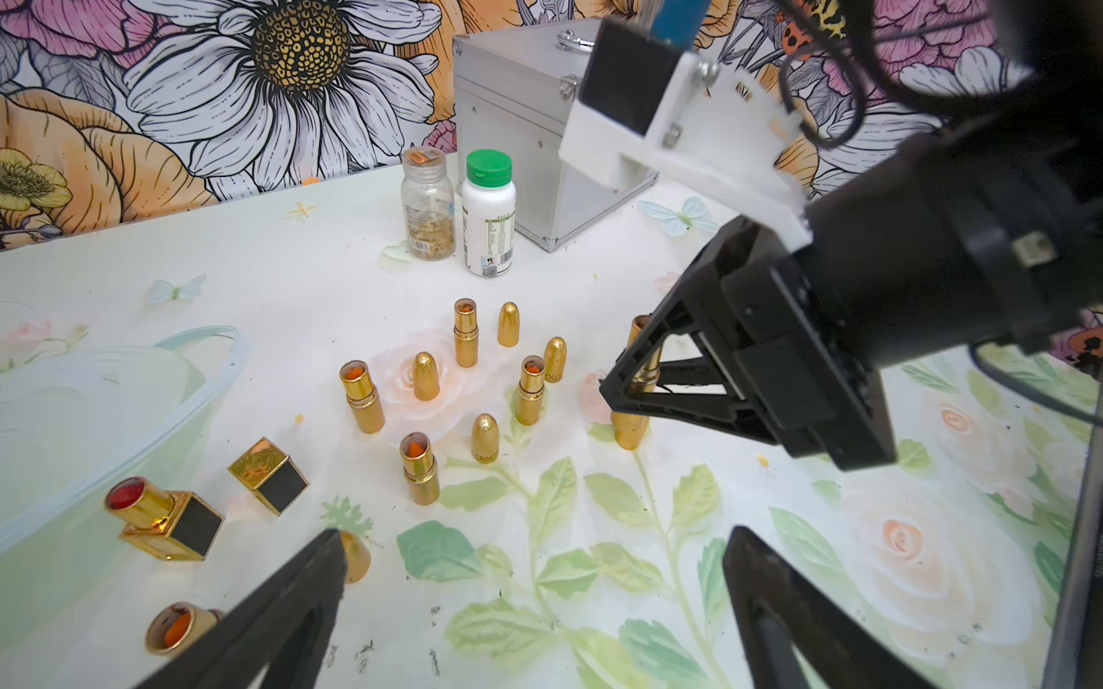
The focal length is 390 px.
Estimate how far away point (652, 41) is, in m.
0.120
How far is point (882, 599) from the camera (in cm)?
24.7
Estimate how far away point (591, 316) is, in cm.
38.7
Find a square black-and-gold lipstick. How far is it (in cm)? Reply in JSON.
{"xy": [166, 526], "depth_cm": 19.7}
